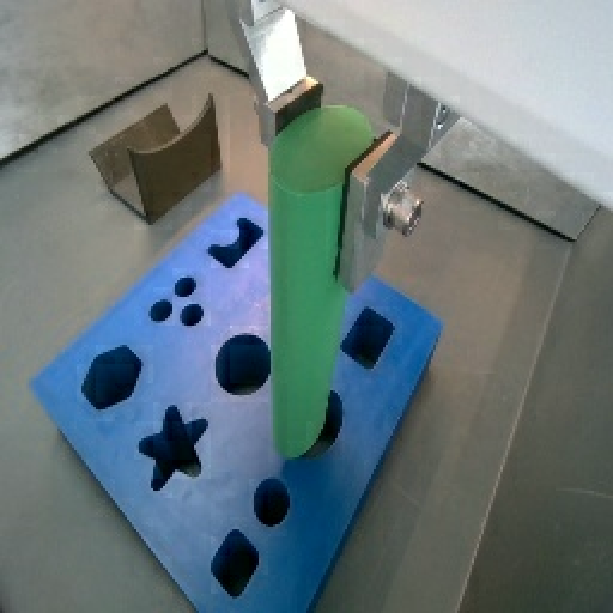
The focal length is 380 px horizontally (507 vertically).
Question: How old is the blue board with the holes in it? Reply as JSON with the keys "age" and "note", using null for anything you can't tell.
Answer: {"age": null, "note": "I can't tell the board's age from a photo."}

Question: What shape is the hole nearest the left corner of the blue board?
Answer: It is a hexagon.

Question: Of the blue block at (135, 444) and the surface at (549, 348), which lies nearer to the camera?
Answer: blue block at (135, 444)

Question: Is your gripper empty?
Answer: No, it's holding something green.

